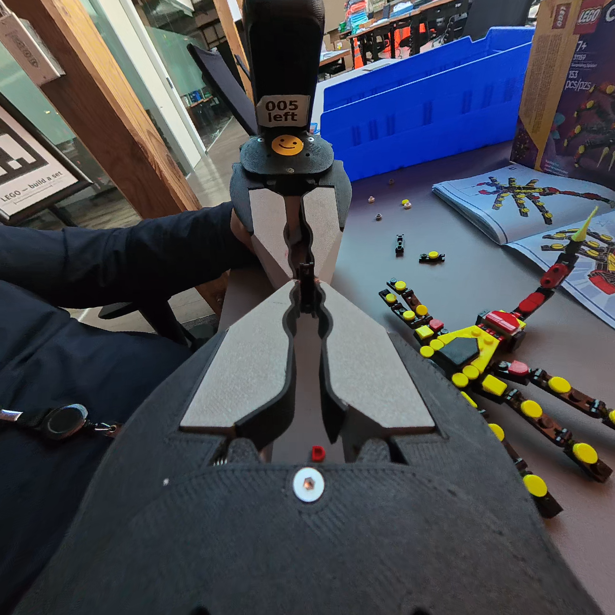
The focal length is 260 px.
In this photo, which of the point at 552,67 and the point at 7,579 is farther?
the point at 552,67

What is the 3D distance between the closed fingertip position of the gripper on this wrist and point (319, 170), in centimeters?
10.3

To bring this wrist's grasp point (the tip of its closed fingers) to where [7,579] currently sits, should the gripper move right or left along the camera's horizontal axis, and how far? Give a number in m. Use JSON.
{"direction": "left", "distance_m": 0.214}

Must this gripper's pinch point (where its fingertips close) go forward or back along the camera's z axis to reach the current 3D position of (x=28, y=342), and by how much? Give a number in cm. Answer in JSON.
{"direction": "forward", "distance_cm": 12.8}

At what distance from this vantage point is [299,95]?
7.30 inches

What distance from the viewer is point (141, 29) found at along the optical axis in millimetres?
3872

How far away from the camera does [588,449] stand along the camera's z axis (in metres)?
0.12

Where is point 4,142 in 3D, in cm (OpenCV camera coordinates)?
(-81.3, -44.5, 69.4)

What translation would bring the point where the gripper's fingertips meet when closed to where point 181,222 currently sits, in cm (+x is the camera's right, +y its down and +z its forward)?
(-16.4, -9.7, 18.4)

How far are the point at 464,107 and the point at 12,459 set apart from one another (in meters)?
0.60

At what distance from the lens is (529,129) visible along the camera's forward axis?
0.932 feet

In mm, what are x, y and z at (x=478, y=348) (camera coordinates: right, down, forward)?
(102, 25, 154)

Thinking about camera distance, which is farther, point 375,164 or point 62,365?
point 375,164

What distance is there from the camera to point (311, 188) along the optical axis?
200mm

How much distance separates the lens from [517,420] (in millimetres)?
143

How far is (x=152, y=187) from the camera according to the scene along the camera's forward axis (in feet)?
3.06

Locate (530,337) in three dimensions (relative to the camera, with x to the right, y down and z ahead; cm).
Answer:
(14.9, 2.0, 17.2)

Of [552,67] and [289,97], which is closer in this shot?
[289,97]

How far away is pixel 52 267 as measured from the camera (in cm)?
34.5

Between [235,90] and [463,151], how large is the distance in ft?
3.45

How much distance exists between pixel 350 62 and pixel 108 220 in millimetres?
5240

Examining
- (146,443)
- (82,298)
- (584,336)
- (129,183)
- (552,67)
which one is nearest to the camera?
(146,443)

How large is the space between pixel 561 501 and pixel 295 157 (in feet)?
0.84

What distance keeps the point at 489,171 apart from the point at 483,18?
58.66 inches

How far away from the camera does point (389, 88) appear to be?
481 millimetres

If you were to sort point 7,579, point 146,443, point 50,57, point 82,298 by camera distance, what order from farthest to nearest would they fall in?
point 50,57
point 82,298
point 7,579
point 146,443

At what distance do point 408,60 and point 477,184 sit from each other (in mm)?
328
